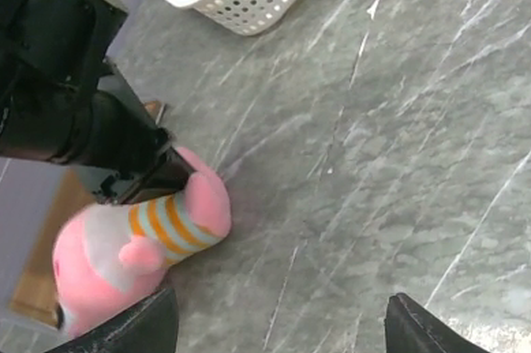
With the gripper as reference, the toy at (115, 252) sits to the left.
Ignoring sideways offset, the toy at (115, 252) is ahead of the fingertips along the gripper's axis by 0.200 m.
